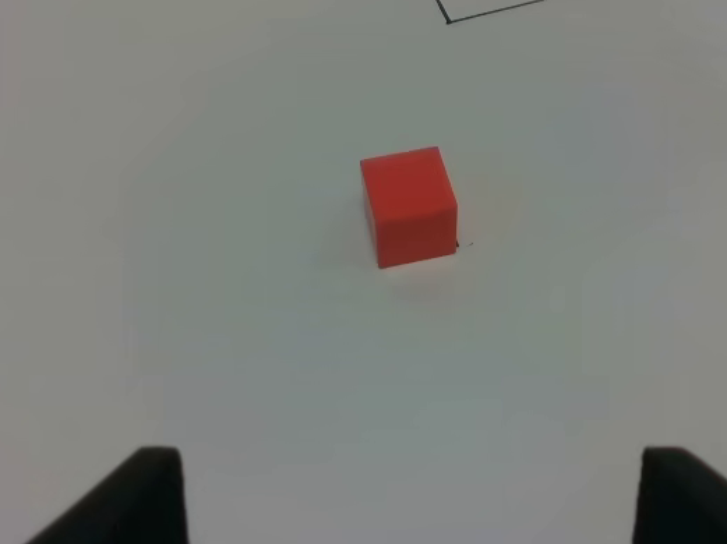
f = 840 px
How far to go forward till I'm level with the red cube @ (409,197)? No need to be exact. 28 cm
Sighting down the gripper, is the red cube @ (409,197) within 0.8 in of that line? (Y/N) N
